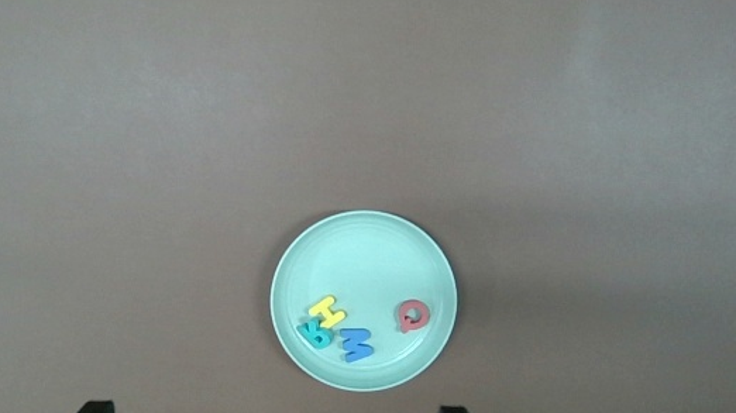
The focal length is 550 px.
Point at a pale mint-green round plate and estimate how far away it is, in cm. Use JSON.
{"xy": [368, 260], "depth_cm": 60.1}
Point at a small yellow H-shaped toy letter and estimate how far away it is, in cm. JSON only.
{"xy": [322, 309], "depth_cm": 60.4}
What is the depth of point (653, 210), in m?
0.590
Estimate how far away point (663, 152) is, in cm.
58.2
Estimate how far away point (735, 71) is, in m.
0.569
